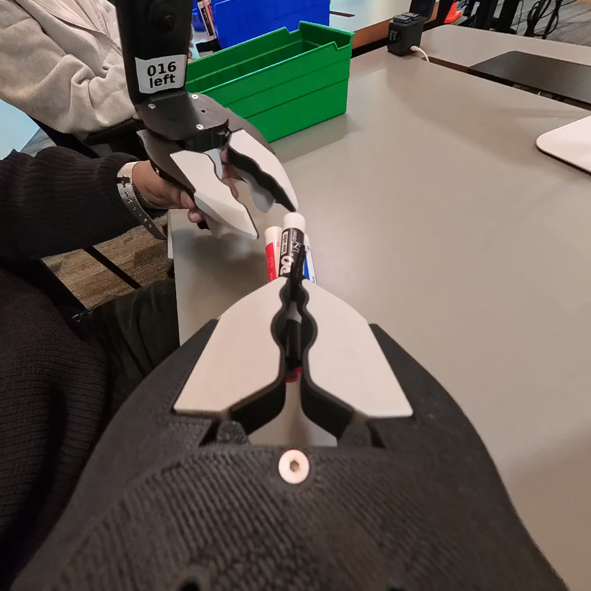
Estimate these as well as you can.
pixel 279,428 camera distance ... 0.186 m
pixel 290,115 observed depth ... 0.422 m
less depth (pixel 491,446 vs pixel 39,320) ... Pixel 491,446
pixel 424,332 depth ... 0.206 m
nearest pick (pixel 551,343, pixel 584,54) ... Pixel 551,343
